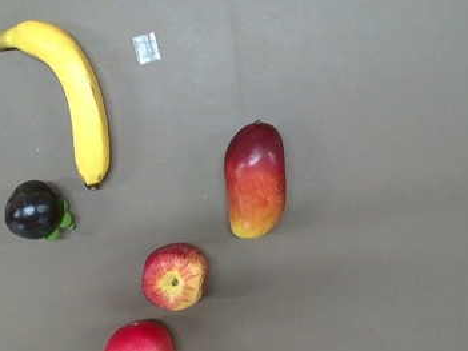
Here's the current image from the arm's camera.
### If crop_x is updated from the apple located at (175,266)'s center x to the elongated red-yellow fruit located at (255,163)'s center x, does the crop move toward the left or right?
Right

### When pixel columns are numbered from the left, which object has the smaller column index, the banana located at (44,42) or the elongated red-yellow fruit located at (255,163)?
The banana

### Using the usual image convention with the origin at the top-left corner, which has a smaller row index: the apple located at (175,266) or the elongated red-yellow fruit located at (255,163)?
The elongated red-yellow fruit

